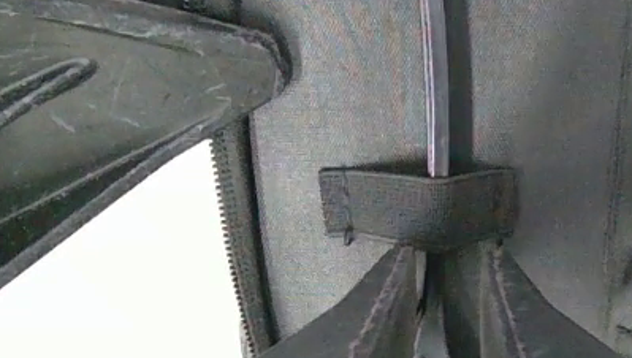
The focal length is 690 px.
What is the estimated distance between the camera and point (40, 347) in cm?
31.2

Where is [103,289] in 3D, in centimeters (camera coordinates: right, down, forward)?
(-7.6, 4.1, 27.1)

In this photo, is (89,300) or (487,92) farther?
(89,300)

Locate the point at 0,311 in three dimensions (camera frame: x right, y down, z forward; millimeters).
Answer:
(-131, 57, 322)

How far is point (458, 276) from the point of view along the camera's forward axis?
14.7 centimetres

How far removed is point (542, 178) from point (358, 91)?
43 millimetres

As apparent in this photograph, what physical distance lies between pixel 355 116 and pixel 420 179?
20 millimetres

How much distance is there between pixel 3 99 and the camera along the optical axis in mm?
126

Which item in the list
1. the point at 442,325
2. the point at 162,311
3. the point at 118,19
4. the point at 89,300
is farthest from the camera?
the point at 89,300

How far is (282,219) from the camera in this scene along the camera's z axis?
0.162m

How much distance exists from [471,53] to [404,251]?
0.042 meters

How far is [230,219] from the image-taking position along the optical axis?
163mm

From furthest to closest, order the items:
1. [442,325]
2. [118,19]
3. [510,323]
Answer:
[442,325] > [118,19] > [510,323]

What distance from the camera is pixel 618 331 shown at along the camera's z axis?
144 mm

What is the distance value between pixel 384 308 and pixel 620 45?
67 millimetres

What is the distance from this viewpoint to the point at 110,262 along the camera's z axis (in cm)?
26.4

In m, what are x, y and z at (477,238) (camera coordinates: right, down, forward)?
(0.034, 0.013, 0.142)

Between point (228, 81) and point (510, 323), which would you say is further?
point (228, 81)

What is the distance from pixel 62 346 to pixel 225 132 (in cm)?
18.4

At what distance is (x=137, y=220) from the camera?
9.71 inches

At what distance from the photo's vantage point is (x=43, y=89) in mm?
128

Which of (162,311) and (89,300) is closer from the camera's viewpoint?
(162,311)
